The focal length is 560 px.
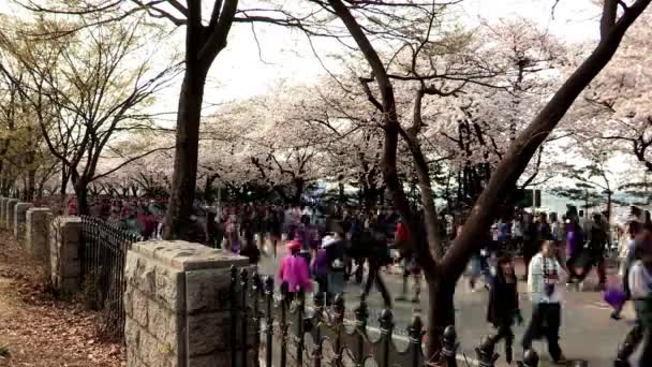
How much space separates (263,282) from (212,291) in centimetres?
40

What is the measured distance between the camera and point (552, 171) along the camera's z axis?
30.4 meters

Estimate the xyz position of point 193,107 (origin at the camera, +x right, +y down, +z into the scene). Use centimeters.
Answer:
(-190, -108, 802)

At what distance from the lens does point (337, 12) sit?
5.32m

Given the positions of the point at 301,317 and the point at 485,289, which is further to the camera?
the point at 485,289

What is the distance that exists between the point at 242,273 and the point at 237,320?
362 mm

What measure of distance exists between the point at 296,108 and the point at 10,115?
46.1 feet

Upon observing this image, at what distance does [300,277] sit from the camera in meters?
9.20

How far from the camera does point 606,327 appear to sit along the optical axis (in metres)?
9.48

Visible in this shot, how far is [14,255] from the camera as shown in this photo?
40.4ft

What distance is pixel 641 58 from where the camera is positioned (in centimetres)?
1795

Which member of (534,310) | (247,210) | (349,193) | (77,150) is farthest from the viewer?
(349,193)

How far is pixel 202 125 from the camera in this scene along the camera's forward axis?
70.6 ft

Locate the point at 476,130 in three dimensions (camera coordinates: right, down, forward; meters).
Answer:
(6.27, -2.21, 23.27)

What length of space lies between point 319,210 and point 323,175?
8.24 feet

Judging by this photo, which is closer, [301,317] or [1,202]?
[301,317]

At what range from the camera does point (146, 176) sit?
60.8m

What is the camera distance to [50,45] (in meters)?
13.3

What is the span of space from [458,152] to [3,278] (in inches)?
831

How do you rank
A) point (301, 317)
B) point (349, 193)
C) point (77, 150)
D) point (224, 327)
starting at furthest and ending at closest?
point (349, 193), point (77, 150), point (224, 327), point (301, 317)

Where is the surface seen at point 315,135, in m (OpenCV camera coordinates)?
(-0.55, -2.57, 30.16)

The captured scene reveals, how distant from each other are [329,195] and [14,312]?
149 ft
